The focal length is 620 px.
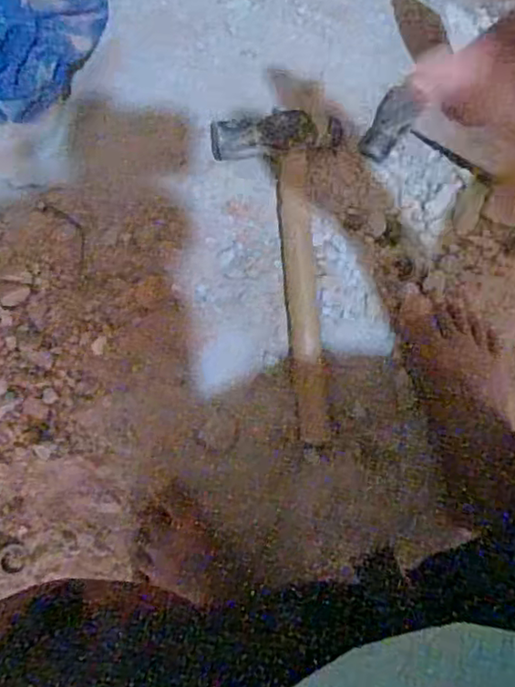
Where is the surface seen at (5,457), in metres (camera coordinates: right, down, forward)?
(-0.235, 0.106, 0.576)

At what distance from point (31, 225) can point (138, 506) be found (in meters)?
0.28

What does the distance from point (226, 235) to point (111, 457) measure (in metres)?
0.24

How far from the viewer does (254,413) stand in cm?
59.9

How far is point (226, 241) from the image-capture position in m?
0.59

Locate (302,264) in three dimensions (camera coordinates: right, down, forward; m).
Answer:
(0.042, -0.076, 0.591)

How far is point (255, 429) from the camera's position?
0.60 m

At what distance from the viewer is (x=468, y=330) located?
1.959ft

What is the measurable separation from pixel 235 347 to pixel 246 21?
31.9 centimetres

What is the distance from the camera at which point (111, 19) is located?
0.57m

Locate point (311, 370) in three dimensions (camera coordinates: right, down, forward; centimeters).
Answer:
(5.0, 2.5, 59.7)

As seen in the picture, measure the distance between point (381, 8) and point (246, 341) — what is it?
34.9 centimetres

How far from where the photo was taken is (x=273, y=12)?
1.924 ft

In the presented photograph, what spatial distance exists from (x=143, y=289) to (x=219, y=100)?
19.8 centimetres

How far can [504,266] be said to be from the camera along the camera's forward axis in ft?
2.00

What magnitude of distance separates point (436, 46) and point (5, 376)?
0.52 metres

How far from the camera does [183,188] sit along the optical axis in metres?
0.58

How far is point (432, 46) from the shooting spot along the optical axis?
59.4 cm
